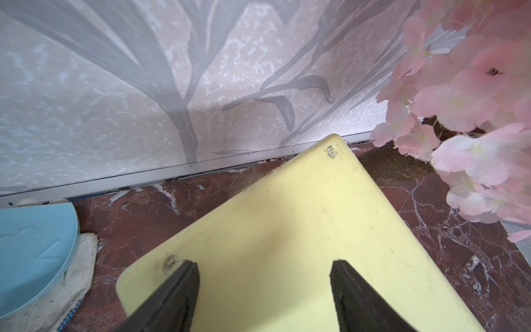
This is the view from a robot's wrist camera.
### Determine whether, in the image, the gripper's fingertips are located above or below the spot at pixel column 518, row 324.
In the image, the gripper's fingertips are above the spot at pixel column 518, row 324.

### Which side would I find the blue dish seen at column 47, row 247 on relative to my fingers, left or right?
From what I can see, left.

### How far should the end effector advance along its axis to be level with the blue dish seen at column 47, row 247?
11.8cm ahead.

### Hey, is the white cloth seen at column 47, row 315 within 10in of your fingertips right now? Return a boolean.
False

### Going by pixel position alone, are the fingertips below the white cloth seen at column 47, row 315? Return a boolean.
False.

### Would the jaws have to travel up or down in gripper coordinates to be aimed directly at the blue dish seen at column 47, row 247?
Move the gripper down.

